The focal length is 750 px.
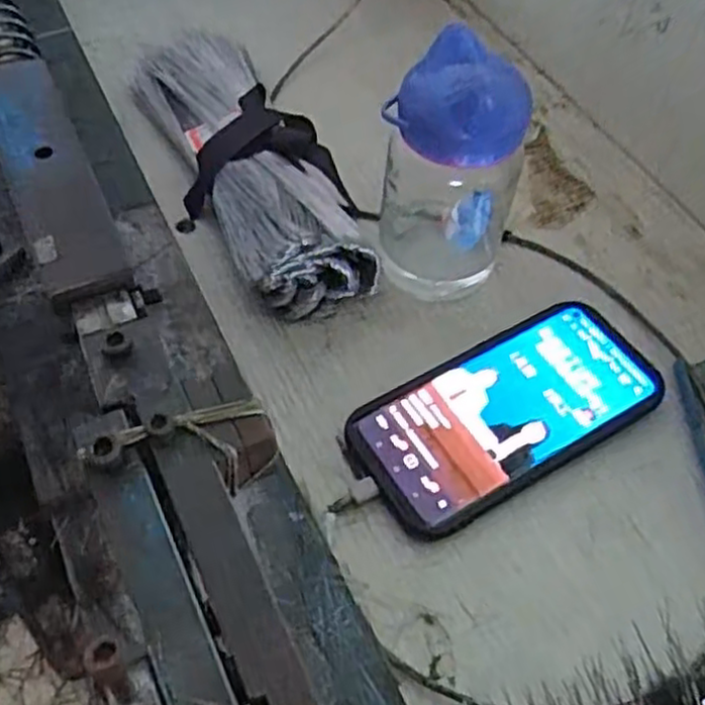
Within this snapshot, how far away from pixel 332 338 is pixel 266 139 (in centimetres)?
13.2

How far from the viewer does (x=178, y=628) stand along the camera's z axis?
0.613ft

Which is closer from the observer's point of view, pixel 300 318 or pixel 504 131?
pixel 504 131

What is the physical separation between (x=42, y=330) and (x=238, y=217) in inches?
5.19

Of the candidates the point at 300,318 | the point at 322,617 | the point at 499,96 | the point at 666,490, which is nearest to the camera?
the point at 322,617

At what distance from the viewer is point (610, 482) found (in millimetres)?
381

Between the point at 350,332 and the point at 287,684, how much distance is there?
268mm

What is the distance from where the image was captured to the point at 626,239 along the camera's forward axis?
47.4 cm

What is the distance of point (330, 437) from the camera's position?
39.2 centimetres

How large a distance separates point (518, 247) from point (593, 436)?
0.453 feet

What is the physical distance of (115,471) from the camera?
210 mm

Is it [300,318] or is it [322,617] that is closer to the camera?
[322,617]

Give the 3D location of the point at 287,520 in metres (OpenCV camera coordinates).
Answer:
(-0.028, 0.073, 0.325)

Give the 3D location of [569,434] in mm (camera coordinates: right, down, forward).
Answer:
(111, 42, 385)

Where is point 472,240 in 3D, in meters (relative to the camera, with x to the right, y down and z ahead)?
(0.071, -0.066, 0.441)

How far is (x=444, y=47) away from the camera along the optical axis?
354 millimetres

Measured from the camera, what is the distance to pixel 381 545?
361 millimetres

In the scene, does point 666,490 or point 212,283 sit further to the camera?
point 212,283

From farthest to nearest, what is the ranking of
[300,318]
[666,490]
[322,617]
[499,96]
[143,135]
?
[143,135] > [300,318] > [666,490] > [499,96] > [322,617]

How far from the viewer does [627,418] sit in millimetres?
392

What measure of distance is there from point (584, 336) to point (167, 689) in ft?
1.013

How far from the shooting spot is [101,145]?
45.0cm

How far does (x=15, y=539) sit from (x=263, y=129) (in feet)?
0.889
